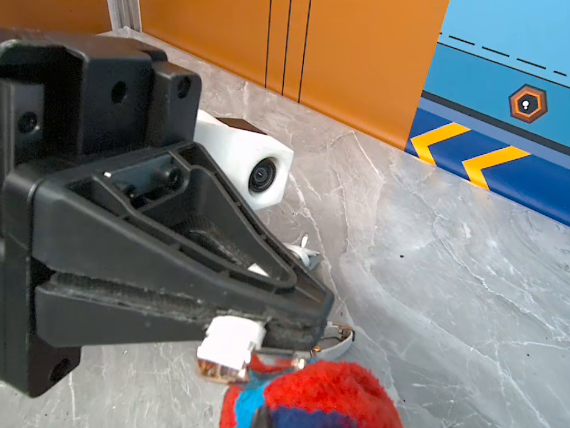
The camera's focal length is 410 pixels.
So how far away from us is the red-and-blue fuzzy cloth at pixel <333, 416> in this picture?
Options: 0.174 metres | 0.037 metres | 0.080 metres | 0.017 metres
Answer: 0.080 metres
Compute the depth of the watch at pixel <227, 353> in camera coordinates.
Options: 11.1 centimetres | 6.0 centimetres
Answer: 11.1 centimetres
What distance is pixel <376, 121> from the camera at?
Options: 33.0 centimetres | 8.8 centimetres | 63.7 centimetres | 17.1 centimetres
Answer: 63.7 centimetres
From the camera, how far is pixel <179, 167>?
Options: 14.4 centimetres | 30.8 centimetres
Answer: 14.4 centimetres
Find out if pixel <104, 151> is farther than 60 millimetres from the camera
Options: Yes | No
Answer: Yes
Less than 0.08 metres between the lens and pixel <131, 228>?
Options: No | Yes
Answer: No
